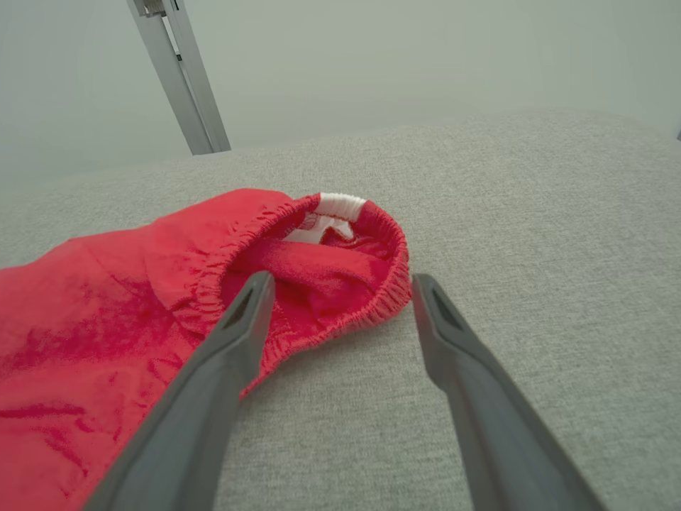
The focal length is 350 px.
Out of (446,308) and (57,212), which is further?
(57,212)

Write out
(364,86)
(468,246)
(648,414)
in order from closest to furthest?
(648,414) < (468,246) < (364,86)

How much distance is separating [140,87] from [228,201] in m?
0.530

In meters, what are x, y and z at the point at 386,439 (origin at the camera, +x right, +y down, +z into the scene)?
(0.018, 0.071, 0.136)

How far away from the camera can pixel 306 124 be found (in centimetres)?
62.6

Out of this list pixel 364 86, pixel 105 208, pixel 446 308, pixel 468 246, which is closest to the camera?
pixel 446 308

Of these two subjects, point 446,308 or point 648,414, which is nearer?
point 446,308

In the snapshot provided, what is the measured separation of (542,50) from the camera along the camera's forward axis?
1.922 feet

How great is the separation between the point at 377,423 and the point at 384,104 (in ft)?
1.918

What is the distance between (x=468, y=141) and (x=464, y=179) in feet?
0.223

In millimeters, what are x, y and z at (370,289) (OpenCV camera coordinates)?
(14, 15, 157)

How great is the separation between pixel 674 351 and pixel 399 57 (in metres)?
0.558

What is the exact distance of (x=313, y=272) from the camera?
0.157m

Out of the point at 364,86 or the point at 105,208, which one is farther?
the point at 364,86

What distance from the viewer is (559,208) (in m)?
0.226

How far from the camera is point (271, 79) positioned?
574 millimetres

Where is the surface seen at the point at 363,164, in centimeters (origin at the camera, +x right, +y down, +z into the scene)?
(1.9, -7.5, 29.1)

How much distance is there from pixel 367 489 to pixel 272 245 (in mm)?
104

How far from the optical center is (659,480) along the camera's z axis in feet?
0.391

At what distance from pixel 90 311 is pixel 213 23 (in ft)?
1.731

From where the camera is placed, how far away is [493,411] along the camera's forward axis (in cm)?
6.6

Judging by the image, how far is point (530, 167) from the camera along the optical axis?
0.264 m

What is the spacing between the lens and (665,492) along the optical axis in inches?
4.60
